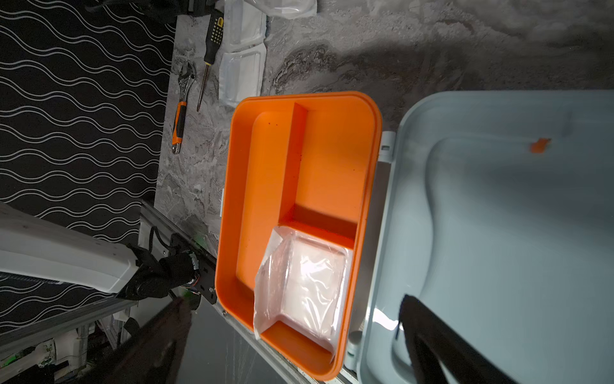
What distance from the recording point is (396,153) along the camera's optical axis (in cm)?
15.1

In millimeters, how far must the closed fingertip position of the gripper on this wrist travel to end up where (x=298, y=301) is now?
129

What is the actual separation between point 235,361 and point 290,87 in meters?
0.490

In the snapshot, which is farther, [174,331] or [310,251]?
[310,251]

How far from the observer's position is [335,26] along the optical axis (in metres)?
0.303

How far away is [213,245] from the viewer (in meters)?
0.461

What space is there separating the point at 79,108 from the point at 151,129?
0.491 feet

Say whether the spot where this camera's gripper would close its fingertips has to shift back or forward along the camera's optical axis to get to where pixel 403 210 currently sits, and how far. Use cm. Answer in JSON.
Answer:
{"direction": "forward", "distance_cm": 6.7}

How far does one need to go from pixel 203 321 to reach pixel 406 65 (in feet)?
1.916

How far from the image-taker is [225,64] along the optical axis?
0.420 m

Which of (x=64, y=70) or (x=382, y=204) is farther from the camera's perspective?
(x=64, y=70)

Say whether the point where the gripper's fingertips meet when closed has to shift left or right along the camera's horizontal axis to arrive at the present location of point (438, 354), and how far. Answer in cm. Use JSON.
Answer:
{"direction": "right", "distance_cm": 4.6}

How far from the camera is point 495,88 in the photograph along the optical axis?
212 mm

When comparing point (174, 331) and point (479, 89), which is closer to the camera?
point (174, 331)

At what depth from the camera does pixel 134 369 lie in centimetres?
6.4

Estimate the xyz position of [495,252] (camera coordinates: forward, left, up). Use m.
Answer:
(0.147, -0.136, -0.041)

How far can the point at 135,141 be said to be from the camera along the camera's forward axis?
60.5 centimetres

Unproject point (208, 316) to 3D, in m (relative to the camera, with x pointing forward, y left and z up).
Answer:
(0.475, 0.197, -0.264)

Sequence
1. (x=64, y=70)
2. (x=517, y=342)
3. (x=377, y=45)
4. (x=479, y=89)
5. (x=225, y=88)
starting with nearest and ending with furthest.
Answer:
(x=517, y=342) < (x=479, y=89) < (x=377, y=45) < (x=225, y=88) < (x=64, y=70)

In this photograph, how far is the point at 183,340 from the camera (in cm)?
9.1

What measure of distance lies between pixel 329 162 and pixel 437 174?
0.278 ft

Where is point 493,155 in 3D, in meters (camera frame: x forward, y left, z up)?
(0.144, -0.132, 0.021)

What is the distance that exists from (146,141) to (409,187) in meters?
0.711

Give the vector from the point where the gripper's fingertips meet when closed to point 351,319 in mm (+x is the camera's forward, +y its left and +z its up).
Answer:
(77, -42, -47)

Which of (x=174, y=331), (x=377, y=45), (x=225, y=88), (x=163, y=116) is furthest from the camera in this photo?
(x=163, y=116)

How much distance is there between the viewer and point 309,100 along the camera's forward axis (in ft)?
0.611

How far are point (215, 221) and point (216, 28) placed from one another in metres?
0.364
